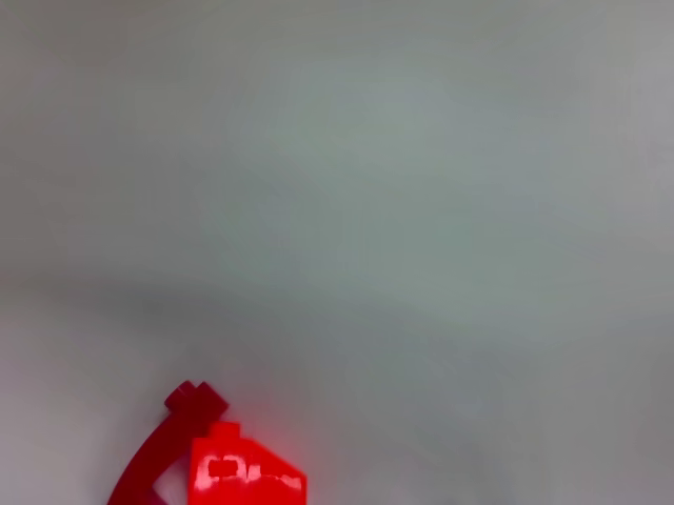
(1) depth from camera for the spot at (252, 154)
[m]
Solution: 0.205
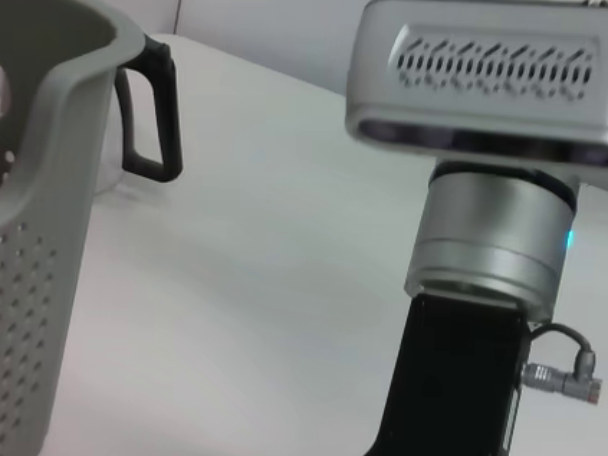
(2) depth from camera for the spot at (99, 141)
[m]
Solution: 0.315
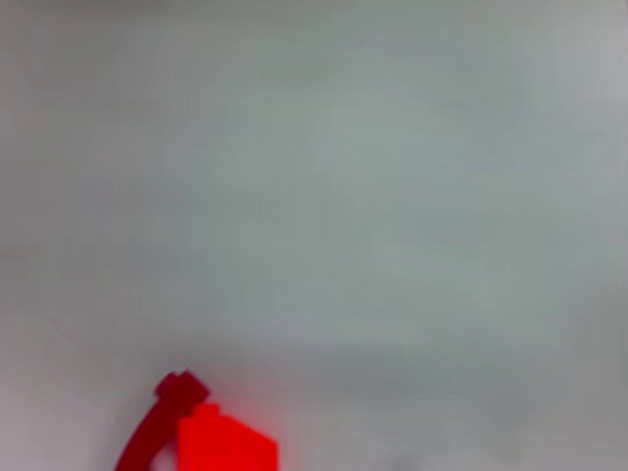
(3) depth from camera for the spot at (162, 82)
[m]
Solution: 0.269
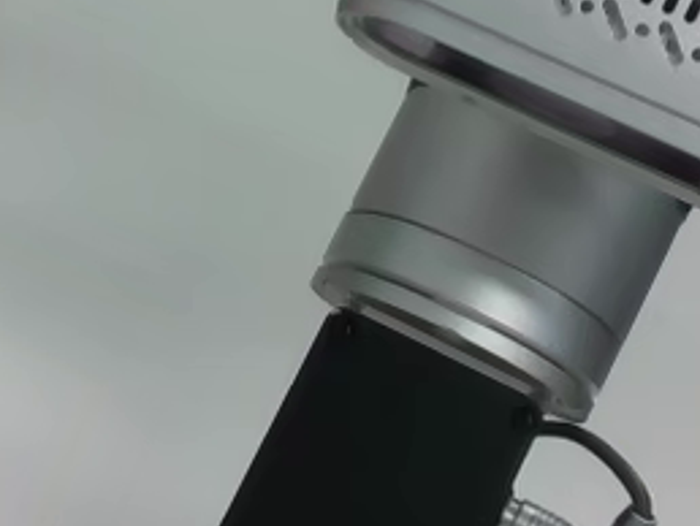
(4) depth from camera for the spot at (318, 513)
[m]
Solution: 0.266
